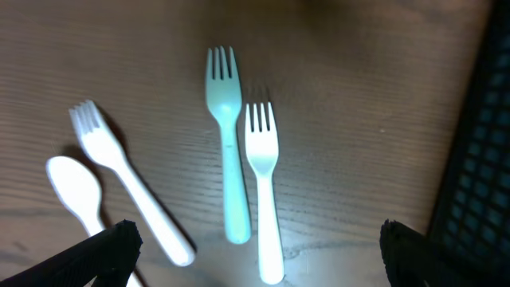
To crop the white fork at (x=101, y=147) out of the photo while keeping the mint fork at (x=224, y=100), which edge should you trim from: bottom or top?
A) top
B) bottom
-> B) bottom
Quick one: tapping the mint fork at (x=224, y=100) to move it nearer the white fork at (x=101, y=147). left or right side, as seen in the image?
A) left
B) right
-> B) right
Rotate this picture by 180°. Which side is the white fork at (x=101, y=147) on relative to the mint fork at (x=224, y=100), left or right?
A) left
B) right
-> B) right
